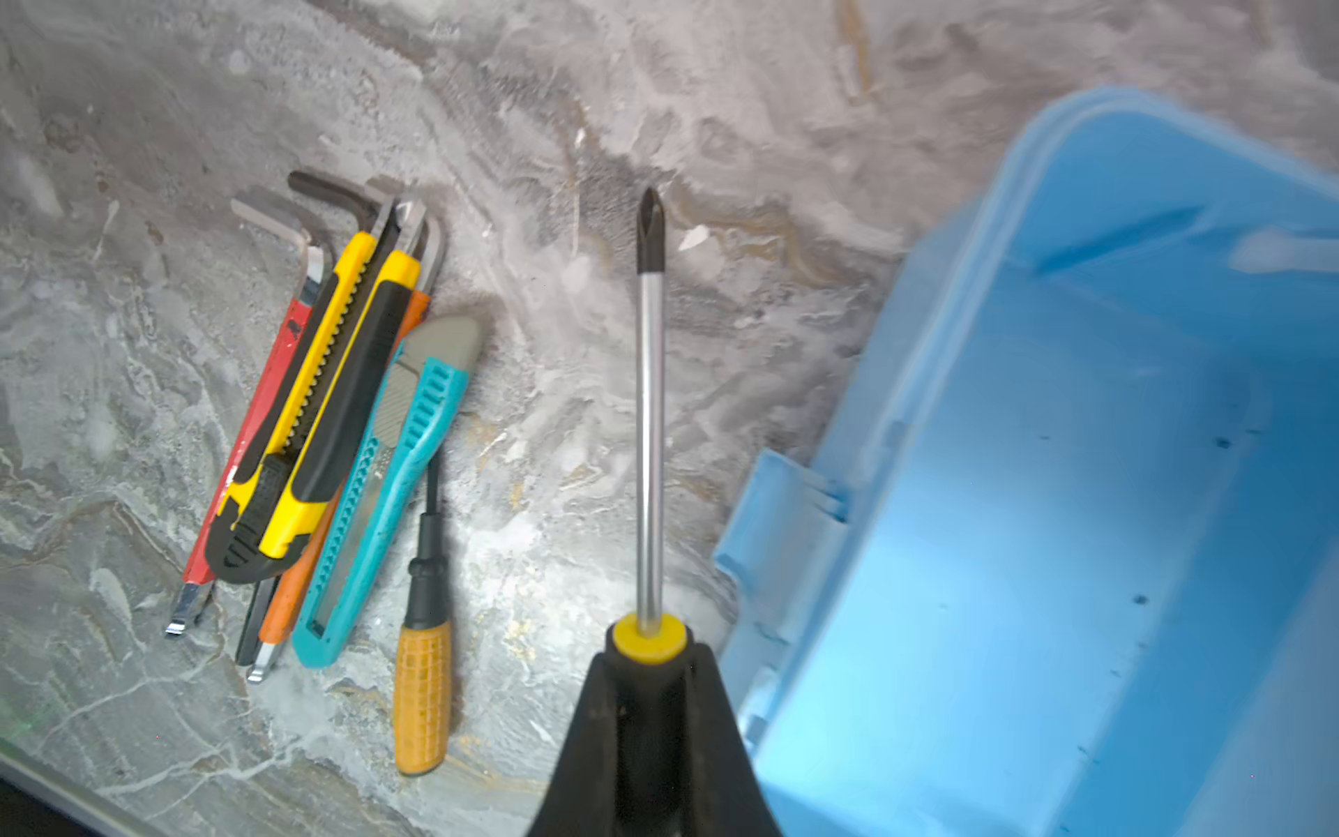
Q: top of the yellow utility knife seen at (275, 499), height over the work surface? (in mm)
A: 29
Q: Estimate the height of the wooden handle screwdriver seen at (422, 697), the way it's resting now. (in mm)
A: 22
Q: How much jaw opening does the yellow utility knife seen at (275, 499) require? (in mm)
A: 37
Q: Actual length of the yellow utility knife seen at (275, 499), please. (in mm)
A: 159
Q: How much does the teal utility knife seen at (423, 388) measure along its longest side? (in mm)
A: 156
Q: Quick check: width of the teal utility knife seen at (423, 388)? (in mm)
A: 27
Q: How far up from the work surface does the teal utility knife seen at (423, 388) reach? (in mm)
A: 20
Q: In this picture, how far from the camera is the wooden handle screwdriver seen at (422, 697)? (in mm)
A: 187
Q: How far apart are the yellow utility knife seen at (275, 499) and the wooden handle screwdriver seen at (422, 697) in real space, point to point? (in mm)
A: 94
